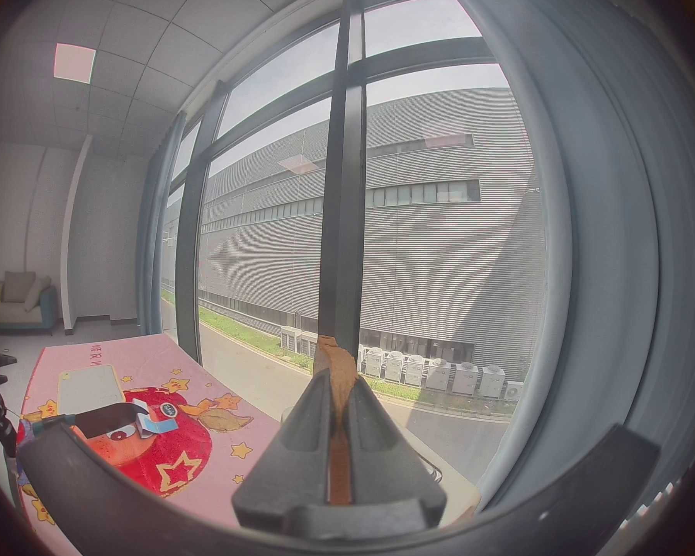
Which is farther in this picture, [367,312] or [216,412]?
[367,312]

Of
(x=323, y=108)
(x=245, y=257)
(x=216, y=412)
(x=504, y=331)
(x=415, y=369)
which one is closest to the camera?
(x=216, y=412)

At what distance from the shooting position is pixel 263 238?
35.77 inches

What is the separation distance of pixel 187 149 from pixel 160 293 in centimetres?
151.9

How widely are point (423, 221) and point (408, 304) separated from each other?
0.26 metres

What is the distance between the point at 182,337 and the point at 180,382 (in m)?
1.17

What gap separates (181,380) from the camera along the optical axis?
1.407 ft

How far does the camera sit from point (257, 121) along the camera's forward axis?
3.033 ft

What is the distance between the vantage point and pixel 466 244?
51.3 centimetres

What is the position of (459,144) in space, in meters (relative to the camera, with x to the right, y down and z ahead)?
(0.349, -0.408, 0.498)

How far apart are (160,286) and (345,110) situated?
2236 millimetres

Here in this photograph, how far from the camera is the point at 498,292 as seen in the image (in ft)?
1.56

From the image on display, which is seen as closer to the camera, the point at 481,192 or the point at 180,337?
the point at 481,192

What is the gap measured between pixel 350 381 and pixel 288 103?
124.5 cm

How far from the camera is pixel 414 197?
1.888ft

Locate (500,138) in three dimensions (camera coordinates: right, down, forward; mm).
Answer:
(471, -417, 439)

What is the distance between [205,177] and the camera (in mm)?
1295

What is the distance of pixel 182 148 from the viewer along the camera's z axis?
161.5 centimetres

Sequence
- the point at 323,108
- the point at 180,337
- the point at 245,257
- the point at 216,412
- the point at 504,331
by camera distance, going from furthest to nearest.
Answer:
the point at 180,337
the point at 245,257
the point at 323,108
the point at 504,331
the point at 216,412

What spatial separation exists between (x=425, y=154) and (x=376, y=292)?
475mm

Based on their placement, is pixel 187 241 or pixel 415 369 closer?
pixel 415 369

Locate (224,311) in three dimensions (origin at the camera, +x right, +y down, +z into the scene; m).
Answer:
(-0.764, 0.215, 1.123)

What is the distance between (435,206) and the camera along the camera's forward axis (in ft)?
1.79
